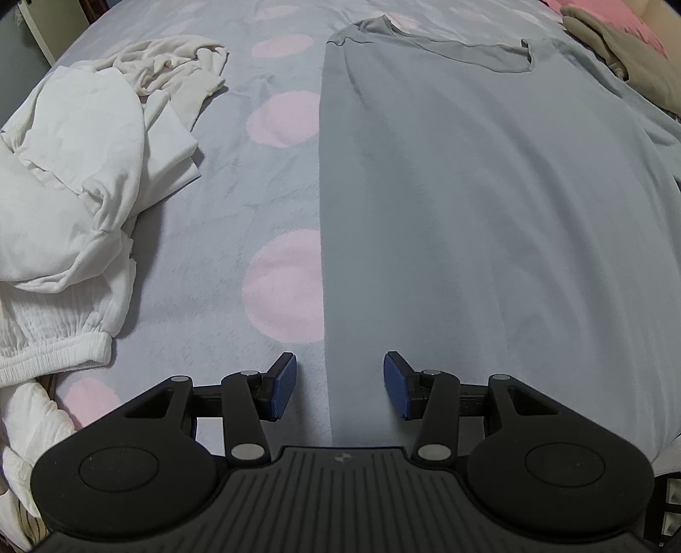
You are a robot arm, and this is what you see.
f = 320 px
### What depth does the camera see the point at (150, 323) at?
17.9 centimetres

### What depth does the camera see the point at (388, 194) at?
20.3 centimetres

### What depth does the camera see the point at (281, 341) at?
17.4 centimetres

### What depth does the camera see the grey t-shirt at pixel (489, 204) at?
20.1 centimetres

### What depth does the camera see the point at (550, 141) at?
23.0 centimetres

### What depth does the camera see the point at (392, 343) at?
17.0 centimetres

